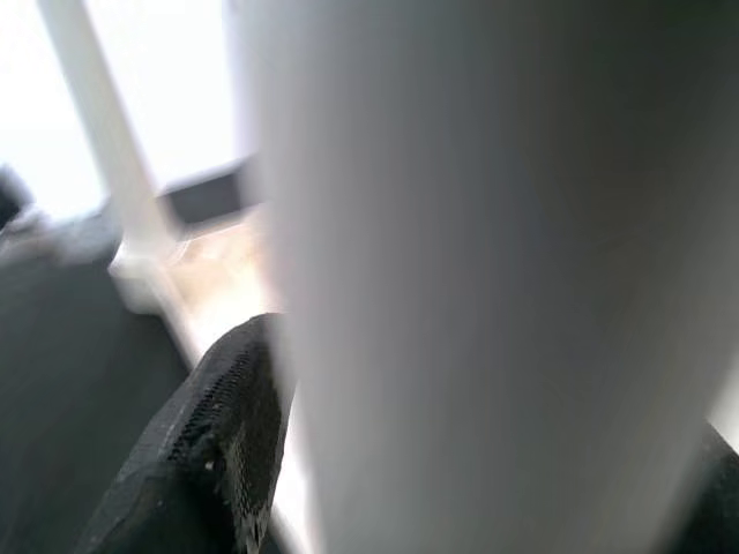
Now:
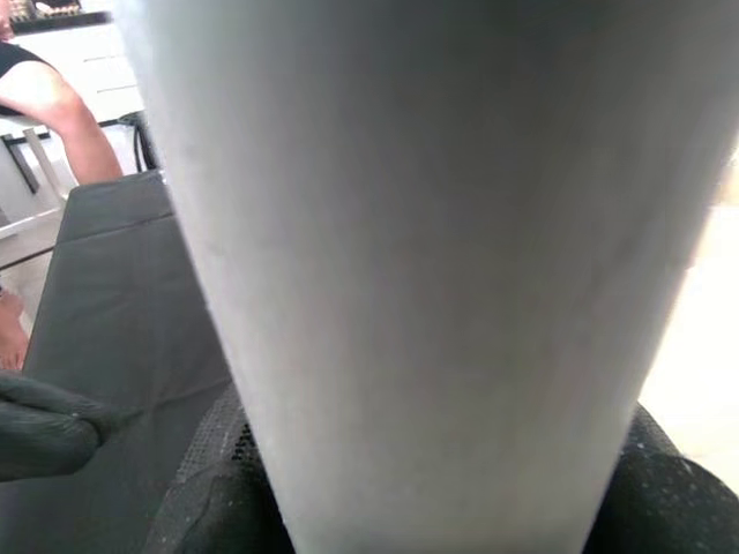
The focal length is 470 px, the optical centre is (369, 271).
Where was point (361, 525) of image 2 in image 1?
out of view
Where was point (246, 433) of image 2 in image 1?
on the gripper
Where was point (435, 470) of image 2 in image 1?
out of view
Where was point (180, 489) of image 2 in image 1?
on the gripper
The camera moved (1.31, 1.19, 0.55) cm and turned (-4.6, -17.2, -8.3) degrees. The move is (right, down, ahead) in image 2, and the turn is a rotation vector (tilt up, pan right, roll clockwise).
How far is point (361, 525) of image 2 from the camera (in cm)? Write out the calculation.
Match in image 1: out of view, so can't triangulate
Estimated depth ≈ 5.7 cm
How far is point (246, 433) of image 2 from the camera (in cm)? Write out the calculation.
Match in image 1: it moves with the camera, so can't triangulate
Estimated depth ≈ 6.5 cm
